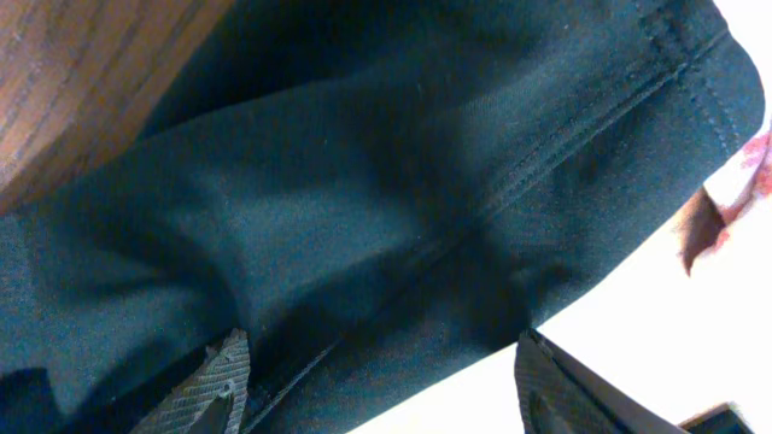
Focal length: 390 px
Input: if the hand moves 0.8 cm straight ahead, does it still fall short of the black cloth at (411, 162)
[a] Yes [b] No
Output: [a]
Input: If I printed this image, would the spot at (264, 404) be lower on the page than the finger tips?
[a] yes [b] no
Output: [a]
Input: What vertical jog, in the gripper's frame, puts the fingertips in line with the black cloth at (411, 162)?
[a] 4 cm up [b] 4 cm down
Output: [a]
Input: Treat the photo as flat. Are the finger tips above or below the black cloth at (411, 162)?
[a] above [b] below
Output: [b]
